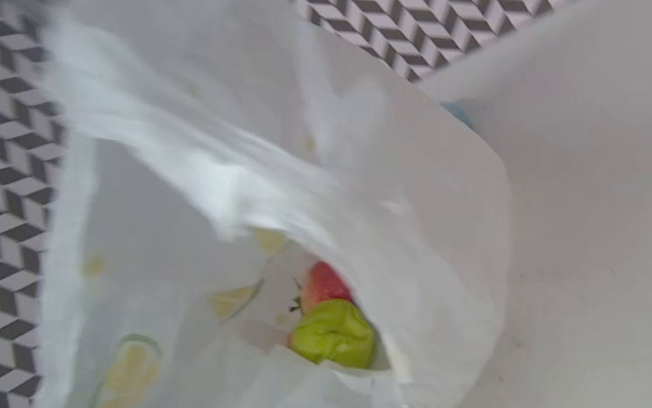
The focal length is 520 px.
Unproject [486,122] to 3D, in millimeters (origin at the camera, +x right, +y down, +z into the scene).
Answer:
(154, -73, 477)

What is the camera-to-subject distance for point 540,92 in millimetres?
442

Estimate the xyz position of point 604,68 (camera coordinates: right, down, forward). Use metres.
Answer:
(0.232, -0.108, 0.397)

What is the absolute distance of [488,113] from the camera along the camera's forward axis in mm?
481

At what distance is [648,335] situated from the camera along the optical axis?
25.8 cm

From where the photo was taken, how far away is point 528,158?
41.0 centimetres

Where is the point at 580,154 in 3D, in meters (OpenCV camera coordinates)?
(0.197, -0.037, 0.369)

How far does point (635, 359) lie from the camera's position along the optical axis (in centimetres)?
25.7

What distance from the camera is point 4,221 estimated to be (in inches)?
29.53

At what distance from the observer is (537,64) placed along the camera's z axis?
465 millimetres

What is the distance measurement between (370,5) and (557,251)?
0.389 meters

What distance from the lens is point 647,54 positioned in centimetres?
37.0

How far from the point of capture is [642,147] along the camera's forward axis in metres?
0.328
